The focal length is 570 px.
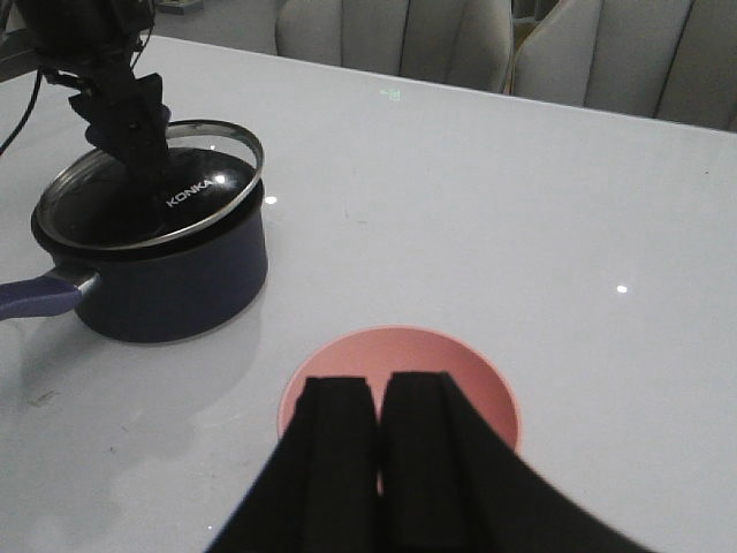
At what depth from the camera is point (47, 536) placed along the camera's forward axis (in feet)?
1.04

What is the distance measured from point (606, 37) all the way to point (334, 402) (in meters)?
1.07

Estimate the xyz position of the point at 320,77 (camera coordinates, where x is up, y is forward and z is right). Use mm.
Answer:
(299, 918, -72)

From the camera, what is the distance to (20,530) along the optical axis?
32.1 cm

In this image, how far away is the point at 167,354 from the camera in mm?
429

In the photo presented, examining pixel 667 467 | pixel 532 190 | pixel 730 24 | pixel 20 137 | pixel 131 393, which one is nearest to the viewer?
pixel 667 467

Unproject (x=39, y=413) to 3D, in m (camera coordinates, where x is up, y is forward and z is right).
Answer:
(-0.101, 0.387, -0.220)

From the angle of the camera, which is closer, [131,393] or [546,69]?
[131,393]

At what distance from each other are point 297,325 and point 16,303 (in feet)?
0.63

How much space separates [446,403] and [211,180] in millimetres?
383

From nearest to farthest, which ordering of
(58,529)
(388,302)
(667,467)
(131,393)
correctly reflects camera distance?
1. (58,529)
2. (667,467)
3. (131,393)
4. (388,302)

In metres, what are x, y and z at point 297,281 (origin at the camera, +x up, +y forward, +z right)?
(-0.016, 0.496, -0.059)

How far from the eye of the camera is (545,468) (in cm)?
35.2

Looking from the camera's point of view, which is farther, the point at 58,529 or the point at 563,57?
the point at 563,57

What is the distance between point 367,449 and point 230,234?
34.0cm

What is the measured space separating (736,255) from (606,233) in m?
0.11

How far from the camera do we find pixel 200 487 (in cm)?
34.2

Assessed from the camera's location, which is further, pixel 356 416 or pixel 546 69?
pixel 546 69

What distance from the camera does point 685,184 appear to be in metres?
0.63

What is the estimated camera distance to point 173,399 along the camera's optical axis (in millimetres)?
395

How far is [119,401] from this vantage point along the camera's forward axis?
394 mm

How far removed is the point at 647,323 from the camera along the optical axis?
0.46m

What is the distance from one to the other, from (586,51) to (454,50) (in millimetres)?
239
